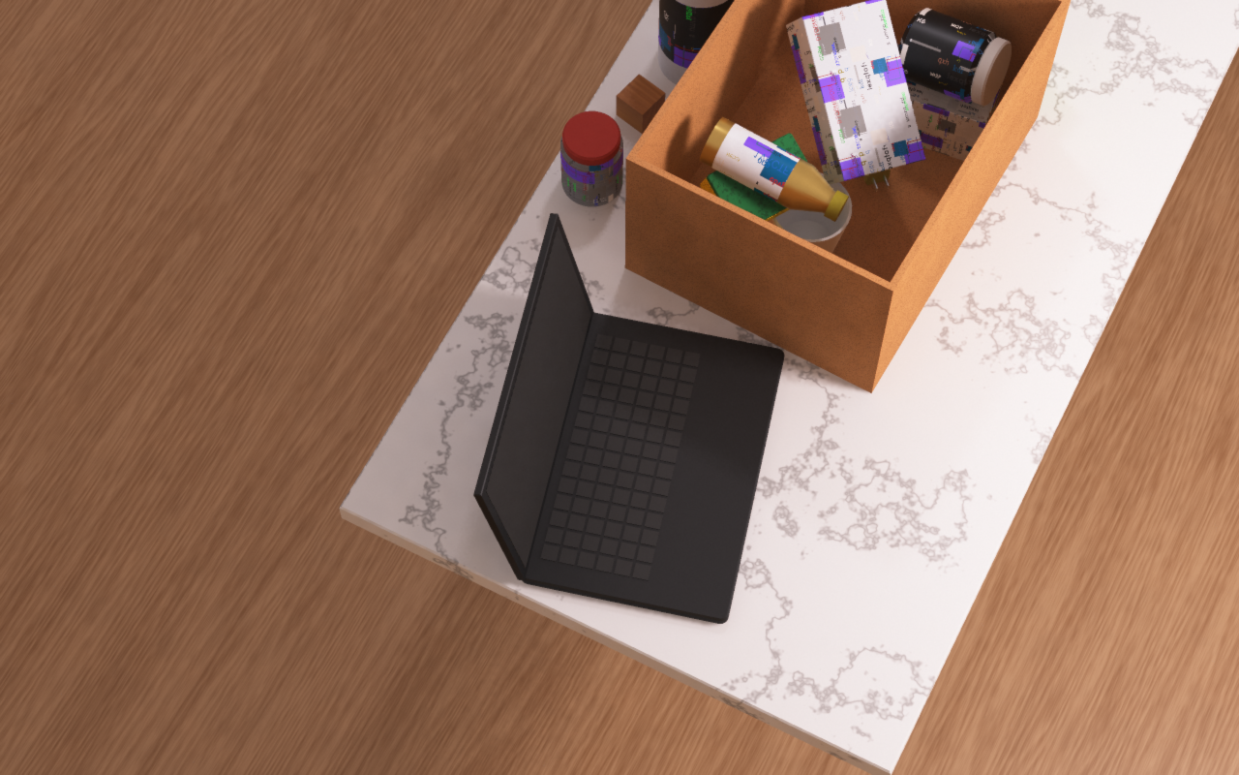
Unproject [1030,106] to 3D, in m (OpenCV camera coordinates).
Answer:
(0.442, -0.303, 2.570)

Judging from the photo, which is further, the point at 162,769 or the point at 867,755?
the point at 162,769

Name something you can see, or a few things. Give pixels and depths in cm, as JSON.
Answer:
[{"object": "box", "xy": [855, 90], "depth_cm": 247.6}, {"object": "laptop", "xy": [624, 450], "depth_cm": 246.5}]

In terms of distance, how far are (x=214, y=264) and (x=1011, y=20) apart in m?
1.253

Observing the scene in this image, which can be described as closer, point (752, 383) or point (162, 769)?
point (752, 383)

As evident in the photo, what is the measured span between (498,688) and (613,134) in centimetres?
81.9

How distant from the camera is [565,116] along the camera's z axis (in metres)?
3.405

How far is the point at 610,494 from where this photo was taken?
2.443 meters

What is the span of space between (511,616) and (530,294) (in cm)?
82.3

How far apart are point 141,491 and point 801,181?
1.131m

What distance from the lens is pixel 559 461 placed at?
8.072ft

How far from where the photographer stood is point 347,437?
3.175m

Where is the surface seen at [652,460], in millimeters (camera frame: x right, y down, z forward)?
(34, 75, 2461)

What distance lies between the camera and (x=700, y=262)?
247.5cm

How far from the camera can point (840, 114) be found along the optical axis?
2473mm

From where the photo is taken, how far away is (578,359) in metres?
2.501

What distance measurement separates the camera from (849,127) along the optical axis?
8.121 ft
